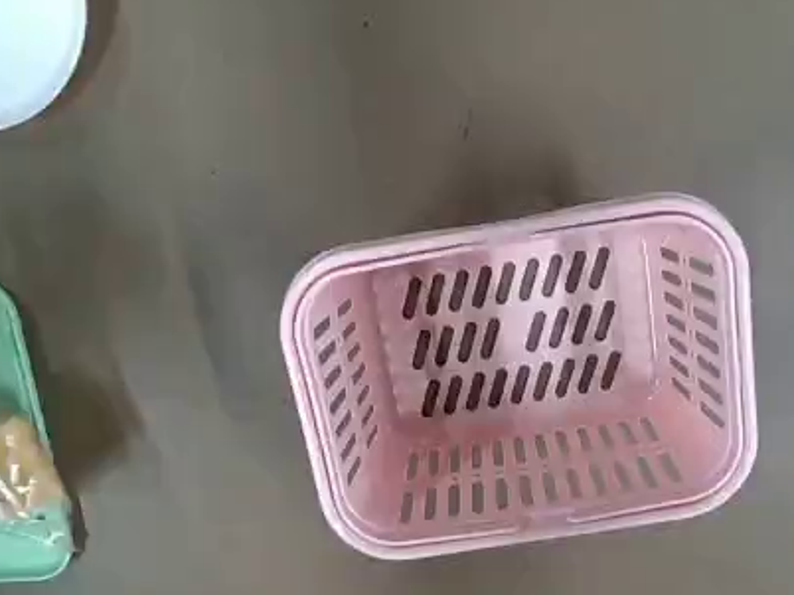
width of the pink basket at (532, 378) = 19.1 cm
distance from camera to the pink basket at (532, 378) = 61.3 cm
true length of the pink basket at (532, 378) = 27.0 cm
